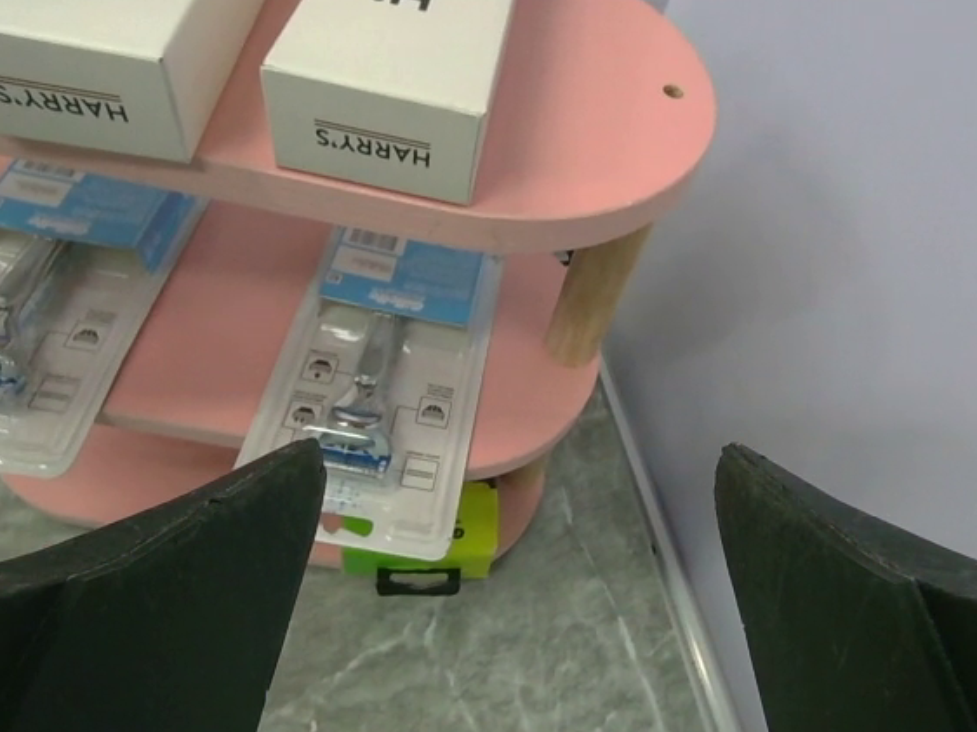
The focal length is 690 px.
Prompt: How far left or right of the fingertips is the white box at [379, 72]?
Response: left by 3.6 cm

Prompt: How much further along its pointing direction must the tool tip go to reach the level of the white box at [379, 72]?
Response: 8.9 cm

